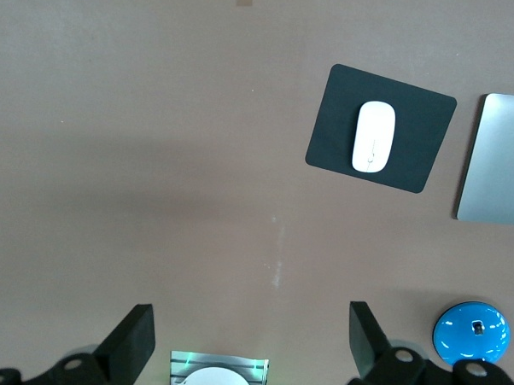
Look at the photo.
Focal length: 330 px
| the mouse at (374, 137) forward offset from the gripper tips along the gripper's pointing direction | 35.8 cm |
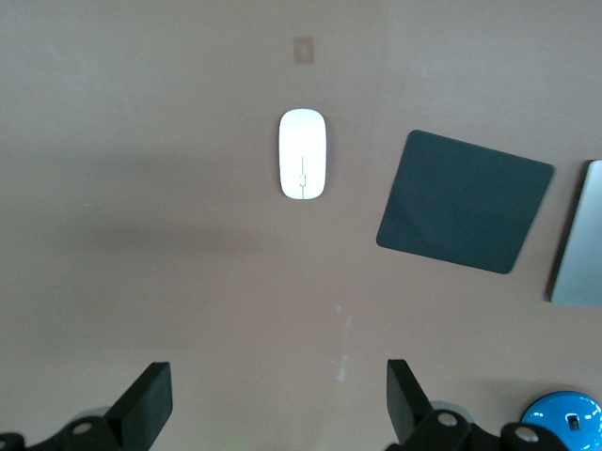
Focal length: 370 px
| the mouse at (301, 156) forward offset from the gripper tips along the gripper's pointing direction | 30.5 cm |
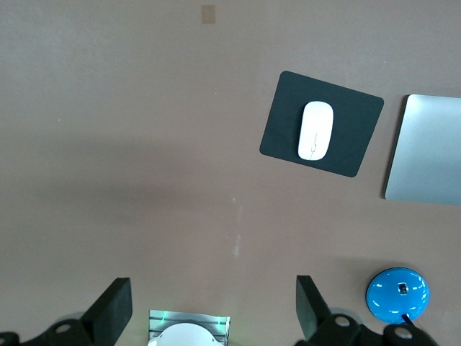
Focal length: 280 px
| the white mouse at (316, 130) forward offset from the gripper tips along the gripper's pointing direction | 37.2 cm |
